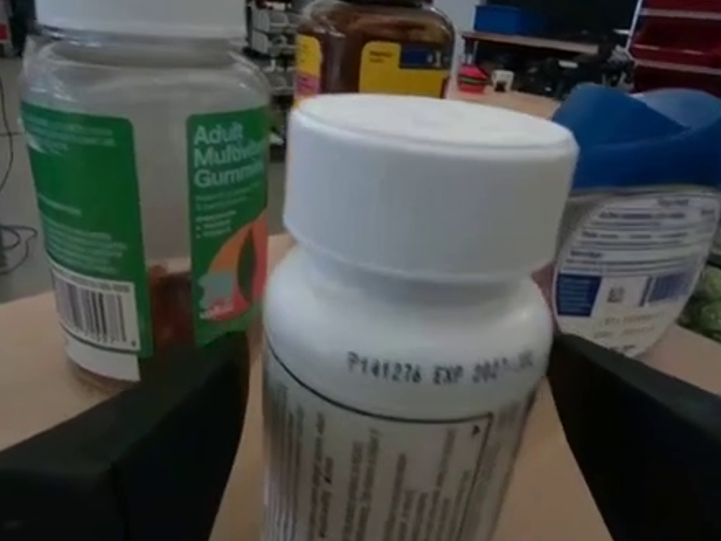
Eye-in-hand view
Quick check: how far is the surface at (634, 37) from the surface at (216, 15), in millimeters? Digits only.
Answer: 4101
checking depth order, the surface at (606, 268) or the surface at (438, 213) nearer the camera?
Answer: surface at (438, 213)
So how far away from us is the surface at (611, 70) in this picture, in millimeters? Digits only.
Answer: 2557
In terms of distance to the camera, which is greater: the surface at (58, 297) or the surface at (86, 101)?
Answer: surface at (58, 297)
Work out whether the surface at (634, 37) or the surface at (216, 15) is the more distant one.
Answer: surface at (634, 37)
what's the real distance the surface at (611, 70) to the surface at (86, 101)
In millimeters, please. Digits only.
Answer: 2904
